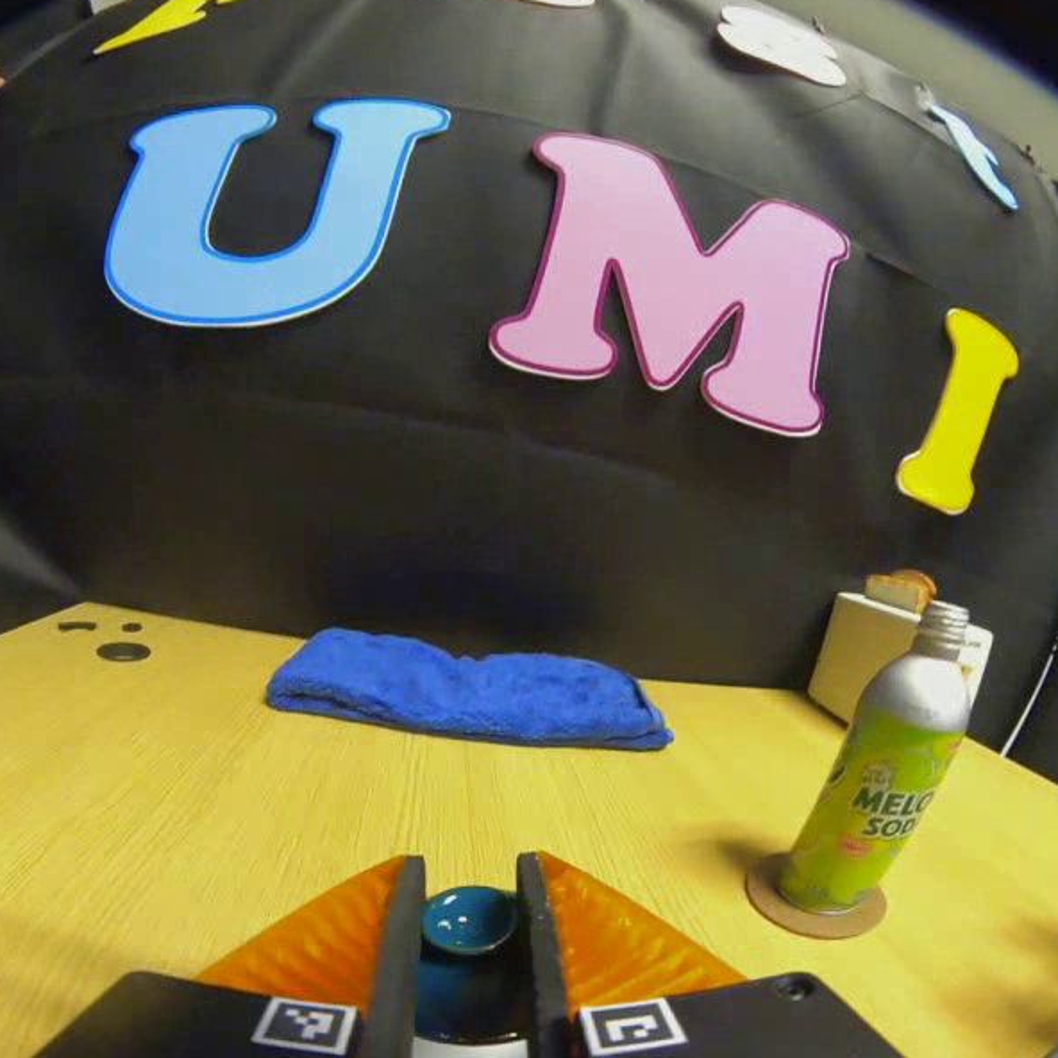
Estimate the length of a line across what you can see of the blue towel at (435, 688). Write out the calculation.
Real size ≈ 32.3 cm
Edge pixels: (278, 669), (661, 716)
Size in the image = √((661 − 278)² + (716 − 669)²) = 386 px
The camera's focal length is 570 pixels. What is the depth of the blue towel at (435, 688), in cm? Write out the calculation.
Distance from the camera = focal length × real size ÷ size in the image = 570 × 32.3 ÷ 386 = 47.7 cm
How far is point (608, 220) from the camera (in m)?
0.416
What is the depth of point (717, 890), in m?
0.251
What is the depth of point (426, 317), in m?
0.451
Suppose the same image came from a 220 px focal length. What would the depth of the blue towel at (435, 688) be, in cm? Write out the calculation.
Distance from the camera = focal length × real size ÷ size in the image = 220 × 32.3 ÷ 386 = 18.4 cm
